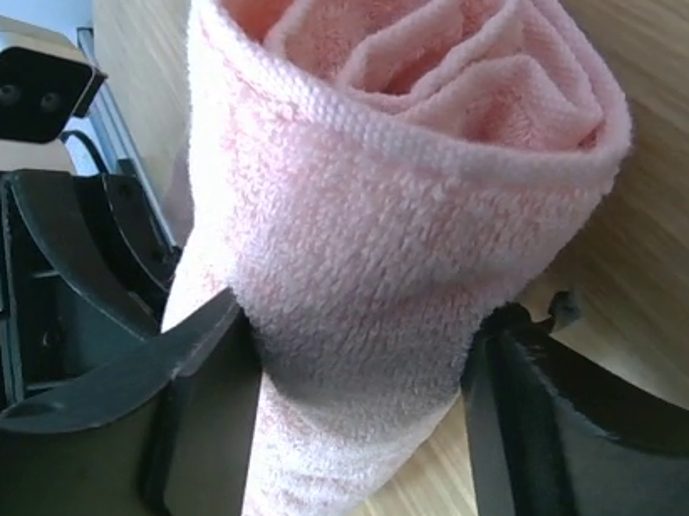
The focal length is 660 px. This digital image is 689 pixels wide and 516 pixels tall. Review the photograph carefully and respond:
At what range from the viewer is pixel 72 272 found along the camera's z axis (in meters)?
0.23

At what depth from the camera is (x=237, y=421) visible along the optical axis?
11.6 centimetres

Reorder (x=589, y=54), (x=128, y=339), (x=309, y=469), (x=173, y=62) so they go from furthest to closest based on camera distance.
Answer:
(x=173, y=62), (x=128, y=339), (x=309, y=469), (x=589, y=54)

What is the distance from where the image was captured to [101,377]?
0.298 ft

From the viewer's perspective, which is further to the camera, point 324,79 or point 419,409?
point 419,409

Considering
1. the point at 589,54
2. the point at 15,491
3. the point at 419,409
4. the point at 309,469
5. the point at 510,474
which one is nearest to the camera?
the point at 15,491

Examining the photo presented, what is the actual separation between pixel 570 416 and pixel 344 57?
2.61 inches

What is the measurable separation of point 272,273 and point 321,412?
4.0 centimetres

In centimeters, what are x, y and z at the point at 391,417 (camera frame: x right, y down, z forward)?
(1.0, 3.3, 13.8)

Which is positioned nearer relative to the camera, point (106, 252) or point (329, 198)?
point (329, 198)

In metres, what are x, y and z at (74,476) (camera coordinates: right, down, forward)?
(-0.022, 0.018, 0.056)

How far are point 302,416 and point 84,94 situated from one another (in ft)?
0.64

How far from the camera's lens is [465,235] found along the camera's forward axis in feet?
0.32

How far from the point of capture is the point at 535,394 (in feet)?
0.28

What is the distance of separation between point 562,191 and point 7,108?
0.23m

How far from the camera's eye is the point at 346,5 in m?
0.11

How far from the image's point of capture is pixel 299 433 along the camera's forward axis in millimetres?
145

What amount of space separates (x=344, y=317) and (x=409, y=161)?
3.4 centimetres

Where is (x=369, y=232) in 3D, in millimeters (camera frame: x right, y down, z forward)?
(4, -4, 99)

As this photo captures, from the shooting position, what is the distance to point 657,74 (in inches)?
4.40

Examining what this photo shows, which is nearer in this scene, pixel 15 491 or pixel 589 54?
pixel 15 491

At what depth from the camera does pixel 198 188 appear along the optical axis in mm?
119

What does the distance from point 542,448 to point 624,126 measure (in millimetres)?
55
